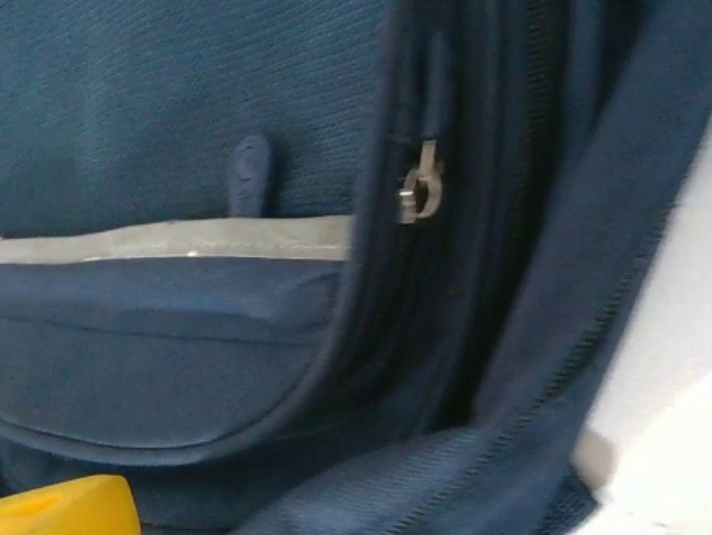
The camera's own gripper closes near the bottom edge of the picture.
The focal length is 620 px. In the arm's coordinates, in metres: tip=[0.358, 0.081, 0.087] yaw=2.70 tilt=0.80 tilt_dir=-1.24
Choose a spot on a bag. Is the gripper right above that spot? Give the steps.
Bag: at (312, 175)
Spot straight below the gripper: (579, 458)
Error right in the picture ≈ -0.041 m
Error up in the picture ≈ 0.061 m
Picture right, in the arm's axes = (cos(yaw), sin(yaw)) = (cos(2.70), sin(2.70)) = (-0.904, 0.427)
Picture up, in the arm's axes = (-sin(yaw), cos(yaw)) = (-0.427, -0.904)
Move = error right * picture right + error up * picture up = -0.041 * (-0.904, 0.427) + 0.061 * (-0.427, -0.904) = (0.011, -0.073) m
New position = tip + move = (0.358, 0.081) + (0.011, -0.073) = (0.369, 0.008) m
Length of the move = sqrt(0.011^2 + (-0.073)^2) = 0.074 m
Lined up (within 0.02 m)? 0.074 >= 0.02, so no
